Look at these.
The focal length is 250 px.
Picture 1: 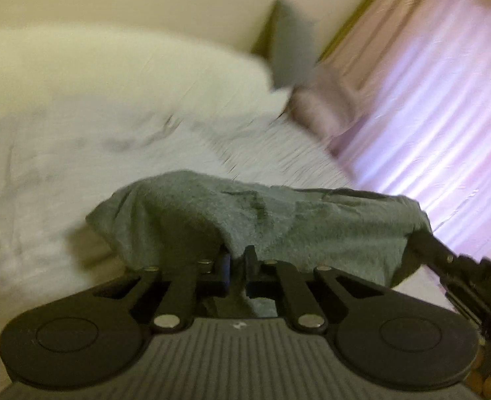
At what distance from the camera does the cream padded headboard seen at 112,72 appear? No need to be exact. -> ~0.42 metres
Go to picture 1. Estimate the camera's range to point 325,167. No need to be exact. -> ~1.11 metres
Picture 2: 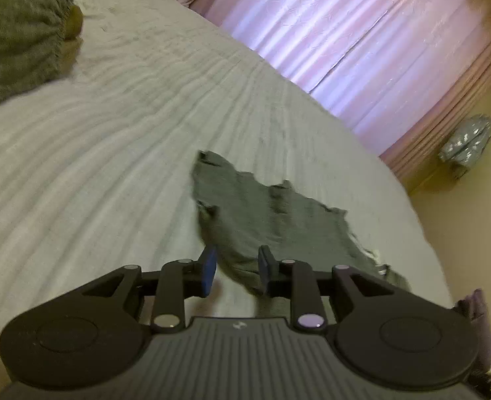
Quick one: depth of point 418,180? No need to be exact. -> ~1.82 metres
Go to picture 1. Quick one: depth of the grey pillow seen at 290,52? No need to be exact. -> ~0.88 metres
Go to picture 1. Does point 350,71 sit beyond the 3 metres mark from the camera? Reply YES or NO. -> NO
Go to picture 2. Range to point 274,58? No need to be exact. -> ~1.47 metres
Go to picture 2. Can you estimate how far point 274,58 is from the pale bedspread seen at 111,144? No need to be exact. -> ~1.59 metres
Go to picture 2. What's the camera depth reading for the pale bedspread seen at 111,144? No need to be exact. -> ~0.20 metres
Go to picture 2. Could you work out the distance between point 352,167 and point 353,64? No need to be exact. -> ~1.13 metres
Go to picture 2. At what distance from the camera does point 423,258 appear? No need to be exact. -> ~0.74 metres
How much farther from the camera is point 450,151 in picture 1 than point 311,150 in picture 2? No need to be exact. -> 0.59 metres
